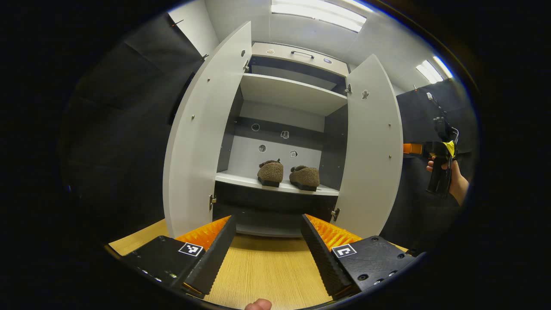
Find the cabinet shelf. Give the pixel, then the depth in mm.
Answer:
(241, 179), 459 mm

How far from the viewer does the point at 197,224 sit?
0.27 m

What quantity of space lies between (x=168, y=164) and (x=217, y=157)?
0.24 meters

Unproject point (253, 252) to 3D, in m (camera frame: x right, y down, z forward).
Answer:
(-0.077, 0.402, 0.386)

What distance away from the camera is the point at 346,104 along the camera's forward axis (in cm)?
50.7

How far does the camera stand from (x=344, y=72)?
0.49 meters

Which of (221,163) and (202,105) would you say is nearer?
(202,105)

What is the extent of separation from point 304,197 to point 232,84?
66.0 centimetres

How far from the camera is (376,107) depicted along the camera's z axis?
12.68 inches

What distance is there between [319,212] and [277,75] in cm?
80.1

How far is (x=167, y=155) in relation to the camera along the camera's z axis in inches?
6.63

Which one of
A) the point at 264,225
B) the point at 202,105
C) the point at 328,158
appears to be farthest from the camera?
the point at 328,158

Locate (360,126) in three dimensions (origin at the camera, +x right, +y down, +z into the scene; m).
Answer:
(0.303, -0.120, 0.404)

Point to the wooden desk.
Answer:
[267, 267]

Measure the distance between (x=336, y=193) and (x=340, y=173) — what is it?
95 millimetres

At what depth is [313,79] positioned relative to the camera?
1.936 feet

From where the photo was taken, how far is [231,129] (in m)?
0.59

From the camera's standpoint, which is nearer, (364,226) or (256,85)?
(364,226)

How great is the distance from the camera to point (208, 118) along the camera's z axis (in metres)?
0.28
